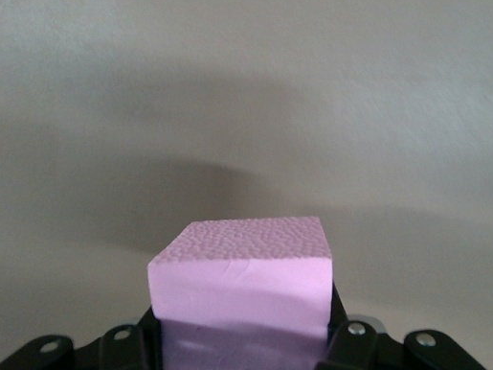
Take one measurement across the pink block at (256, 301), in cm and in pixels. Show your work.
Physical span ≈ 5.8 cm
Endpoints: (151, 301), (330, 301)
Apparent span = 330 - 151 = 179 px
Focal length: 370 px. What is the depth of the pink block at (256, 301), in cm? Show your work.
Depth = focal length * physical span / apparent span = 370 * 5.8 / 179 = 12.0 cm
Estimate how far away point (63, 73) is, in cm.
25.9
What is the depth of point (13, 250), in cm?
28.3
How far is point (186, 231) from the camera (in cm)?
15.6
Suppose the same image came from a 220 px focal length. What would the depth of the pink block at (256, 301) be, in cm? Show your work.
Depth = focal length * physical span / apparent span = 220 * 5.8 / 179 = 7.1 cm
